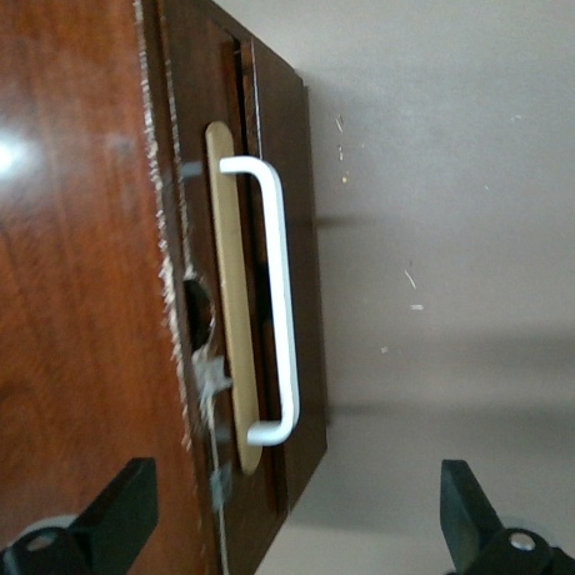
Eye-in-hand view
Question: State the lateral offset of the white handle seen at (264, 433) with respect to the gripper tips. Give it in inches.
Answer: 1.1 in to the left

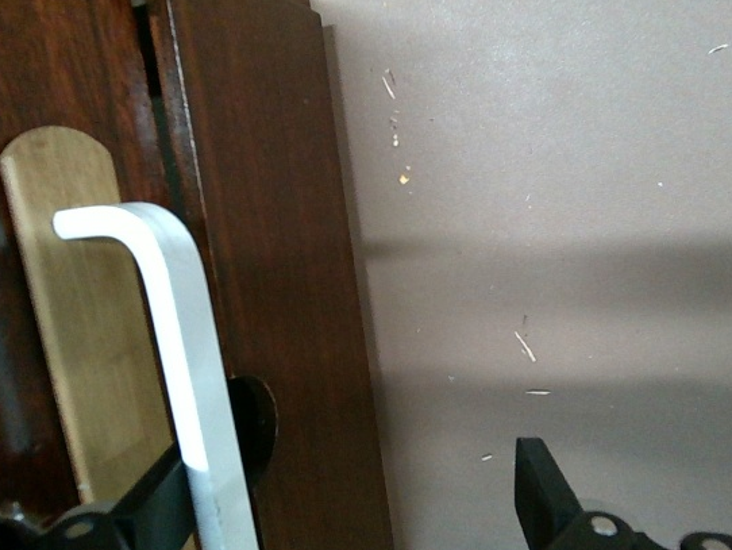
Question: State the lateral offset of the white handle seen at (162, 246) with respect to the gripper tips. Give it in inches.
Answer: 1.7 in to the left

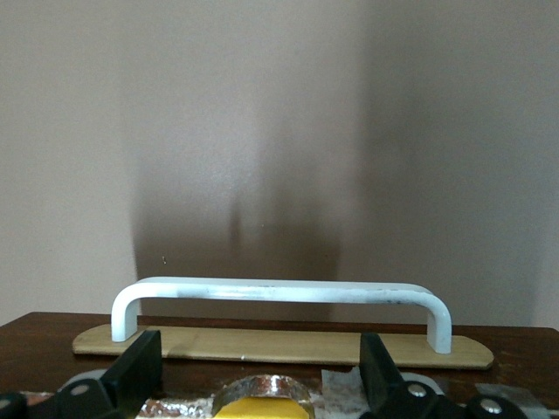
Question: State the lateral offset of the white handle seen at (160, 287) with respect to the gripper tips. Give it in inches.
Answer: 1.9 in to the left

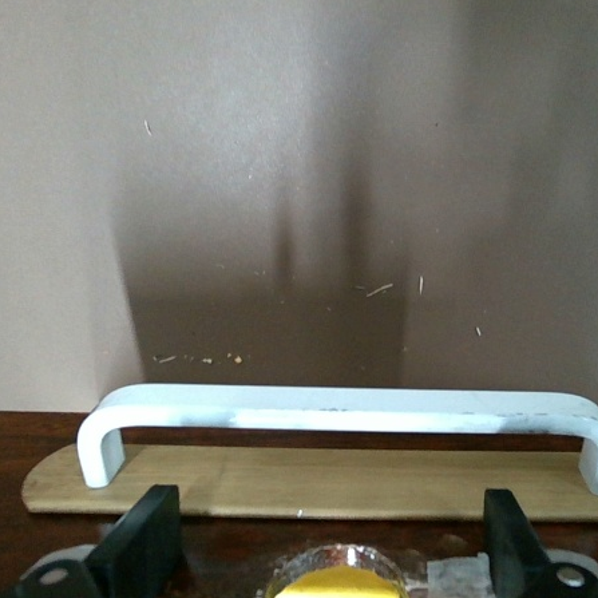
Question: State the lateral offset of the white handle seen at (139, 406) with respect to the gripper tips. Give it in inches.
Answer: 2.7 in to the left

